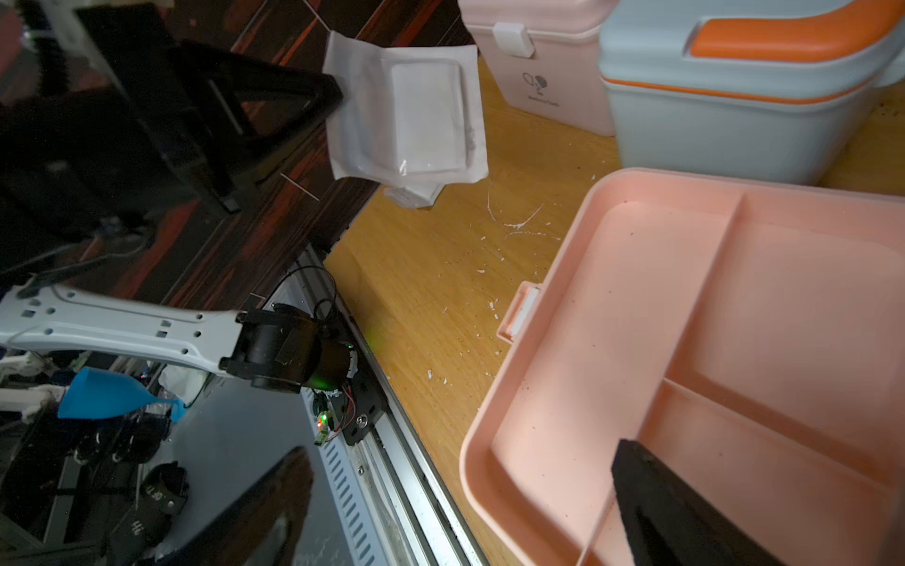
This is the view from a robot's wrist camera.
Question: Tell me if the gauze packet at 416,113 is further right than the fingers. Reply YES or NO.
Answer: NO

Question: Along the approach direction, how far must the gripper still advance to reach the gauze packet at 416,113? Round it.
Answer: Approx. 18 cm.

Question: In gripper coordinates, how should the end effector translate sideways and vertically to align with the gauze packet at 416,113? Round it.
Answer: 3 cm left and 9 cm up.

